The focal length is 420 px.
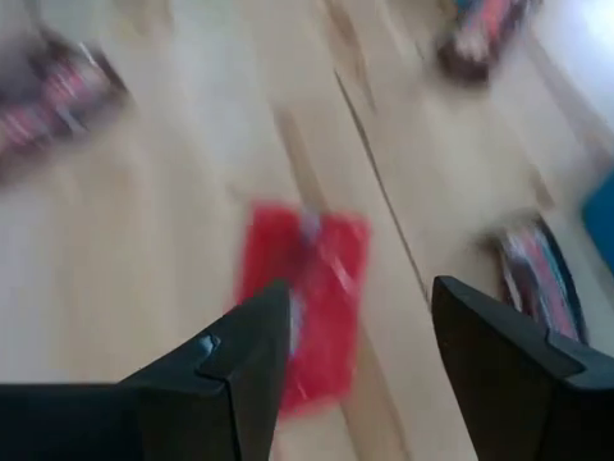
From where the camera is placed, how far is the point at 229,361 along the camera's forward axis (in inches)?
2.54

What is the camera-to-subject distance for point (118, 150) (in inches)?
9.91

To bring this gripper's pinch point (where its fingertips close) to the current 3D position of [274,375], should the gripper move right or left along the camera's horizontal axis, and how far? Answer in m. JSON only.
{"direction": "left", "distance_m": 0.024}

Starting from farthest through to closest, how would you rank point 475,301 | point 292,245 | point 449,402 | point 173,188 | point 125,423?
1. point 173,188
2. point 292,245
3. point 449,402
4. point 475,301
5. point 125,423

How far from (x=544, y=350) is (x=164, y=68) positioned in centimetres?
27.1

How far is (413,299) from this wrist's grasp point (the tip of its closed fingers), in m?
0.107

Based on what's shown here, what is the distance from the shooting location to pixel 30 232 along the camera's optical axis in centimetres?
23.8

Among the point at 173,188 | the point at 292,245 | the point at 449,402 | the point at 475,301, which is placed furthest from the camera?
the point at 173,188

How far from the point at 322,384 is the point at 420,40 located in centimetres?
21.5

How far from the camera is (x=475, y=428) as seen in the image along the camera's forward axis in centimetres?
8.3

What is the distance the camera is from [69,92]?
0.244m

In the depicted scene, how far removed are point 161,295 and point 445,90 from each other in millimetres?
200

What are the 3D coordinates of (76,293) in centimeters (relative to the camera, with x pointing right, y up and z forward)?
(-12.0, -3.3, 22.4)

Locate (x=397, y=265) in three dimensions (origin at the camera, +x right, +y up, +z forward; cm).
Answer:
(4.7, -1.8, 21.4)

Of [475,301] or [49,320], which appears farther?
[49,320]

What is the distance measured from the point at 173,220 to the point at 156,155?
4.3cm

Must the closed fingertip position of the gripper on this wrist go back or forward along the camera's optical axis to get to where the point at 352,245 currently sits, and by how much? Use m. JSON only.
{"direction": "forward", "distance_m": 0.103}

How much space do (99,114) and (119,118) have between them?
12 mm

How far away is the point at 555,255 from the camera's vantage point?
0.195m

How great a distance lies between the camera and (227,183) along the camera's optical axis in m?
0.238

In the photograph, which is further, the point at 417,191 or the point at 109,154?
the point at 109,154

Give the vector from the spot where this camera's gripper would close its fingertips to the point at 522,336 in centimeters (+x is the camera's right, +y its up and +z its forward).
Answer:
(2.0, -0.1, -3.8)

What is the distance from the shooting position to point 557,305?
0.183 metres

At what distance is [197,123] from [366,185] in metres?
0.108

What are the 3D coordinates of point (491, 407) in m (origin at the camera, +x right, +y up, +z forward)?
(0.035, -0.033, 0.076)

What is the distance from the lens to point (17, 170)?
0.247m

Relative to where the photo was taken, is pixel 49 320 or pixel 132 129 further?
pixel 132 129
